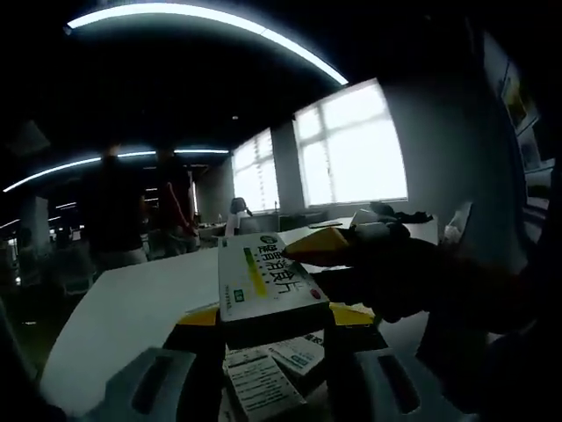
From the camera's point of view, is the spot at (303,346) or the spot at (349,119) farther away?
the spot at (349,119)
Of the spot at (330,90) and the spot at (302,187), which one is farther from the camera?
the spot at (302,187)
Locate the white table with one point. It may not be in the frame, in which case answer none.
(132,304)
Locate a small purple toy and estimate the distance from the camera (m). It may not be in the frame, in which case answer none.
none
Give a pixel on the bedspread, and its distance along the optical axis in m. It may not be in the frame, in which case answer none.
none
